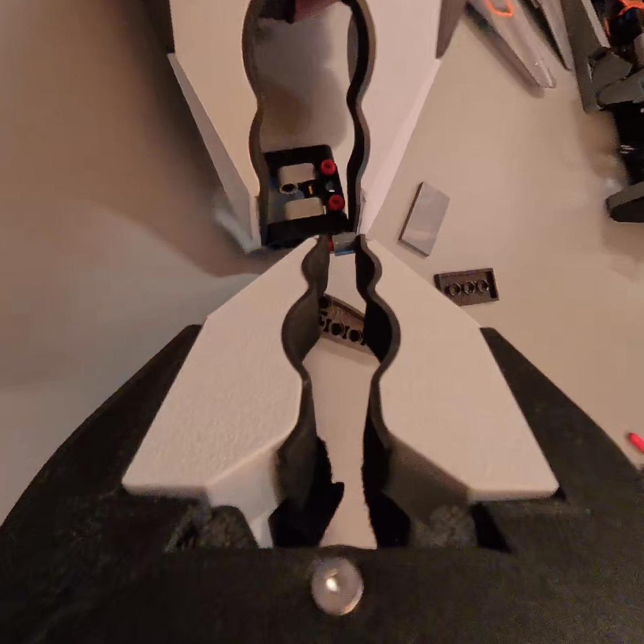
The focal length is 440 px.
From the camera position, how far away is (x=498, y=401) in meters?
0.077

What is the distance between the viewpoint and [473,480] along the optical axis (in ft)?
0.216

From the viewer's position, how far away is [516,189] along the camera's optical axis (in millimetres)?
216

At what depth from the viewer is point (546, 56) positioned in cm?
23.3

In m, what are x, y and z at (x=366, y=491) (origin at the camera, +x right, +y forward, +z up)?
(0.018, 0.175, -0.063)

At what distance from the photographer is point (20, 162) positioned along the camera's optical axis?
0.146 metres

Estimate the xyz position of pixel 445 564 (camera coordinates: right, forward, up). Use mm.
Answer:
(15, 54, -28)

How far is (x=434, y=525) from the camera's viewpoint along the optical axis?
0.061 m

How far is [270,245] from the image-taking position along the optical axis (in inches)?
6.20

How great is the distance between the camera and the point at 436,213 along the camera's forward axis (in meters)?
0.195

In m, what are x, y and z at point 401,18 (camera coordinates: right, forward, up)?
(0.022, 0.111, 0.084)

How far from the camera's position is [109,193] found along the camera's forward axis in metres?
0.154
